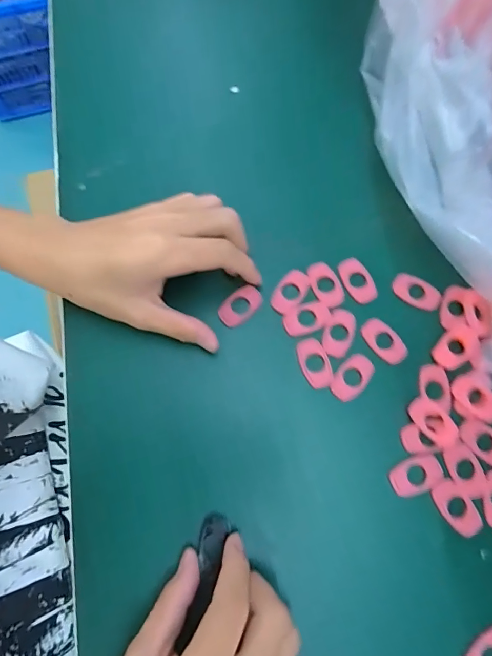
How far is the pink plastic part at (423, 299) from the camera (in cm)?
28.0
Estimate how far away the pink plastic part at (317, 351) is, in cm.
26.1
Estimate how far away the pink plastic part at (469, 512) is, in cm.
23.9
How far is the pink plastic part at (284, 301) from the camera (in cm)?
27.7
